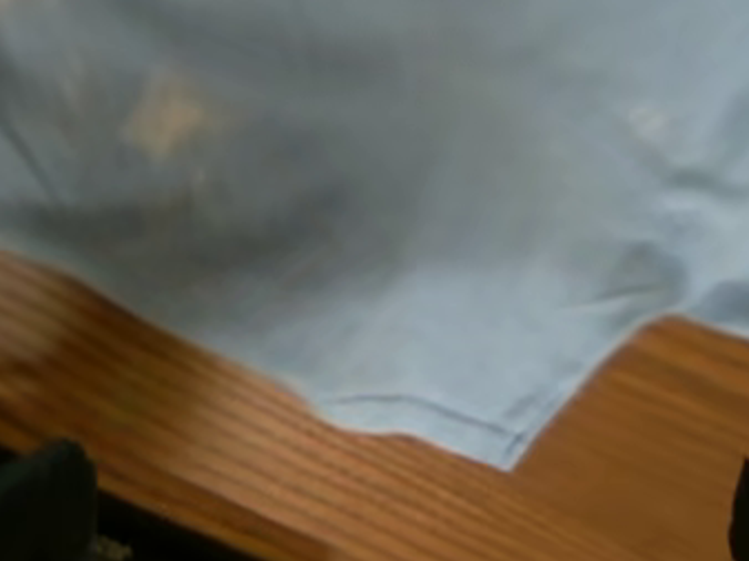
Measured in the wrist cam image, the cloth at <433, 98>'s vertical distance from the end effector's aim line is 0.018 meters up.
Depth-wise, along the approach, the cloth at <433, 98> lies in front of the fingers by 0.119 meters.
The lateral shift required before the jaws line up with the cloth at <433, 98> is 0.004 meters right.
